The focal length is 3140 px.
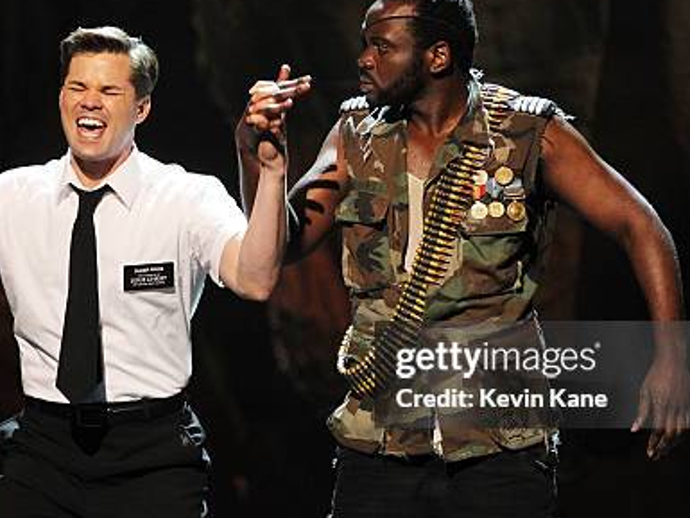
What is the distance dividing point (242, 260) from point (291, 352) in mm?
2431

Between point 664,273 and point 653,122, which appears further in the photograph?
point 653,122

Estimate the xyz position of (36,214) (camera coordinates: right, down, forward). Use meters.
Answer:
(-0.78, -0.11, 7.97)

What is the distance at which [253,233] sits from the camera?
7.34m

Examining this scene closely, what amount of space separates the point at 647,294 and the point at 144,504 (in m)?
1.35

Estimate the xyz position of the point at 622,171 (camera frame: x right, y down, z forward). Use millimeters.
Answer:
(830, -262, 9403)

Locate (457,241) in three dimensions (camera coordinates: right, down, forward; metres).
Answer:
(0.28, -0.04, 7.67)

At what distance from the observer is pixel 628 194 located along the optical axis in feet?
25.4

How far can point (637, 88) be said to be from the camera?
9380 mm

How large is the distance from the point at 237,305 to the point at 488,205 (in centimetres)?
243

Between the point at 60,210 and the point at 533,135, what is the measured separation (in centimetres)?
122

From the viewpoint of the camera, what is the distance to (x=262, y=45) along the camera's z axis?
9.71 metres

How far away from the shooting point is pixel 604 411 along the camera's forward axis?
369 inches

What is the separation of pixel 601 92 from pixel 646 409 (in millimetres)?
1887

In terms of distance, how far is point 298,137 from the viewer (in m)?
9.76

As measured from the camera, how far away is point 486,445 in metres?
7.56

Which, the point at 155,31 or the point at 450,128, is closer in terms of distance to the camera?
the point at 450,128

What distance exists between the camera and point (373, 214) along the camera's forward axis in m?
7.81

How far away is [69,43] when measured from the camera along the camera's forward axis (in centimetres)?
794

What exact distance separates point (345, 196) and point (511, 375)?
2.23 ft

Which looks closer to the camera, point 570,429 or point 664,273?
point 664,273
